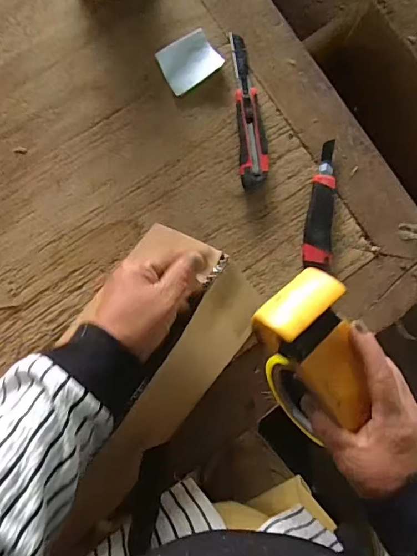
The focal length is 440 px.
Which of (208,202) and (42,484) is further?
(208,202)

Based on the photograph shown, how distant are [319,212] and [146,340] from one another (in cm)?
36.1

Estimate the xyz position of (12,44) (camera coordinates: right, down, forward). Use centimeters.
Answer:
(-25.8, -30.7, 57.7)

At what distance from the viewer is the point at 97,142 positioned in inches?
23.13

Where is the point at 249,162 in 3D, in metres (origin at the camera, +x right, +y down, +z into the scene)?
(0.055, -0.154, 0.588)

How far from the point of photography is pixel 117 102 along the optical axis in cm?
59.4

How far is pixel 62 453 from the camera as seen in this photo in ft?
0.960

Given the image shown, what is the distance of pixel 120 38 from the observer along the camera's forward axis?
0.587 meters

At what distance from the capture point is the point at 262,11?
23.40 inches

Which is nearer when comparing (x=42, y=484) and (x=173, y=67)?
(x=42, y=484)

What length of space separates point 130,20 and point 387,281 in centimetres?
49.4

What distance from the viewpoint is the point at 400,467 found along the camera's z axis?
32.7 cm

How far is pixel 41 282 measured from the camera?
577mm

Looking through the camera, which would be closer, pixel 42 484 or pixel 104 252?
pixel 42 484

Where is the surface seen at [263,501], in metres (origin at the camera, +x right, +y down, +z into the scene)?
(0.068, 0.278, 0.546)

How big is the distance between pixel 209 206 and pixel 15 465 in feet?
1.312

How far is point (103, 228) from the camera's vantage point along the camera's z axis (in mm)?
585

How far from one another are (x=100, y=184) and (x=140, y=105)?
0.121m

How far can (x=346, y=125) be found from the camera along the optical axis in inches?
24.03
